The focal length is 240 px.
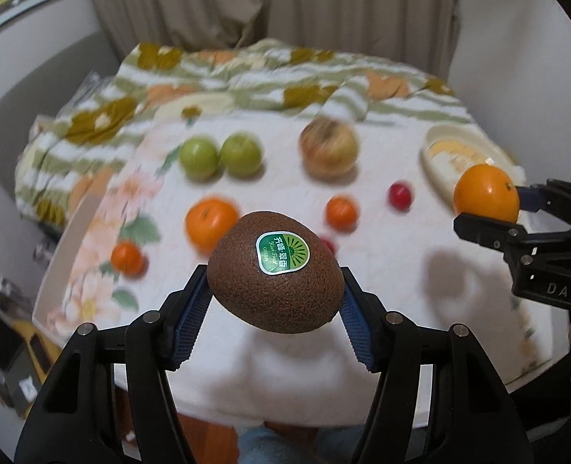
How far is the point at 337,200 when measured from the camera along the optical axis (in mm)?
240

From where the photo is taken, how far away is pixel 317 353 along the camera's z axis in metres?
0.190

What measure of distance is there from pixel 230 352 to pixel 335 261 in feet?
0.470

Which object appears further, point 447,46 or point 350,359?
point 447,46

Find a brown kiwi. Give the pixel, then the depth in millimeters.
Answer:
(275, 272), 90 millimeters

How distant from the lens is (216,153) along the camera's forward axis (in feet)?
0.908

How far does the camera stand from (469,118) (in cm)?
66.4

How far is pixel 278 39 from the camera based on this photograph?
1067mm

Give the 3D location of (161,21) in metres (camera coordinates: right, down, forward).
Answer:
(-0.711, -1.196, 0.855)

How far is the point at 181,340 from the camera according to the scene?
0.073 metres

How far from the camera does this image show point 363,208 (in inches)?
10.57

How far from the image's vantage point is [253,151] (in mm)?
269

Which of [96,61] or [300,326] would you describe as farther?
[96,61]

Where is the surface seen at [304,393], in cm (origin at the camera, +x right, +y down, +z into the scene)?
(1.7, 13.6, 16.9)

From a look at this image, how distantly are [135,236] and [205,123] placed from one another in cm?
22.9

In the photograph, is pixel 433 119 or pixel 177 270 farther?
pixel 433 119

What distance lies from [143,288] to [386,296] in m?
0.246

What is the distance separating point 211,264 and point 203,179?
21.1 centimetres
